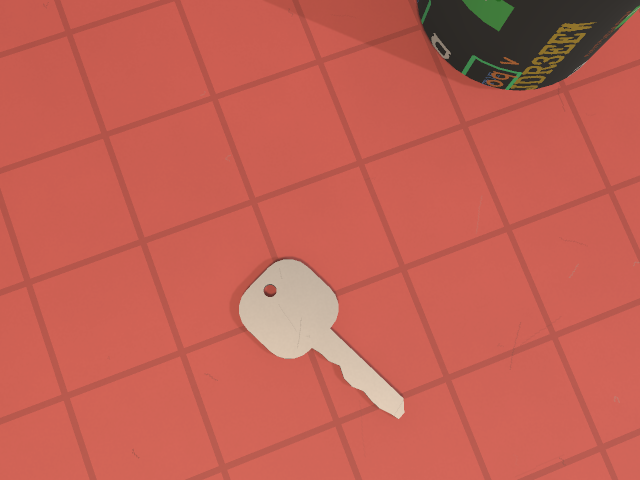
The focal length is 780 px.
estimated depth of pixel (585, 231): 249 mm
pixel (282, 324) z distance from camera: 236 mm
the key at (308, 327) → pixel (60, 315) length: 75 mm
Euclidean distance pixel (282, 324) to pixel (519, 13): 110 mm
